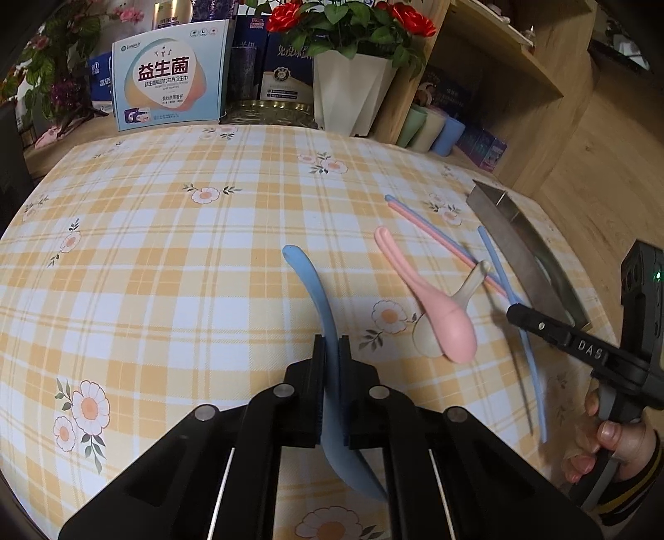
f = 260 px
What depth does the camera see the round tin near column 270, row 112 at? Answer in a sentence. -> The round tin near column 270, row 112 is at a depth of 49.8 cm.
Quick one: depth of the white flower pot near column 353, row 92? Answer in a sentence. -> The distance between the lens and the white flower pot near column 353, row 92 is 37.7 cm.
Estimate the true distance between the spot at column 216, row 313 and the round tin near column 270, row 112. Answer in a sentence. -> Taking depth into account, the spot at column 216, row 313 and the round tin near column 270, row 112 are 53.0 cm apart.
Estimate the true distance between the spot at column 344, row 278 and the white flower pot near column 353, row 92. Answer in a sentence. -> The estimated distance from the white flower pot near column 353, row 92 to the spot at column 344, row 278 is 37.6 cm.
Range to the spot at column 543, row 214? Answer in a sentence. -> The spot at column 543, row 214 appears at a camera distance of 53.0 cm.
